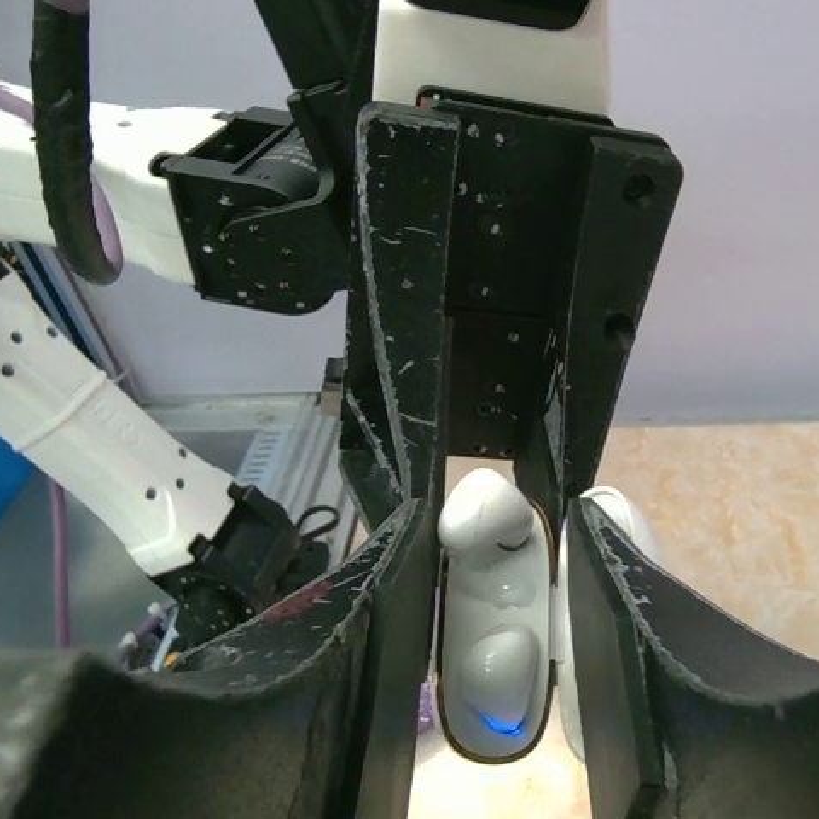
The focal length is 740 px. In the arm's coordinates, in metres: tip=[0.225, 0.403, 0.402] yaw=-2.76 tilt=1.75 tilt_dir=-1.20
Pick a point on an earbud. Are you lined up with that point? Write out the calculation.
Earbud: pixel (502, 657)
Spot straight below the gripper: (501, 516)
Offset right in the picture ≈ 0.000 m
Offset up in the picture ≈ -0.026 m
Picture right, in the arm's axes = (cos(yaw), sin(yaw)) = (cos(-2.76), sin(-2.76)) = (-0.928, -0.372)
Picture up, in the arm's axes = (-sin(yaw), cos(yaw)) = (0.372, -0.928)
Move = offset right × picture right + offset up × picture up = 0.000 × (-0.928, -0.372) + (-0.026) × (0.372, -0.928) = (-0.010, 0.024) m
Goal = tip + move = (0.225, 0.403) + (-0.010, 0.024) = (0.215, 0.427) m
Length of the move = √((-0.010)² + 0.024²) = 0.026 m
Lined up (within 0.02 m)? 0.026 ≥ 0.02, so no
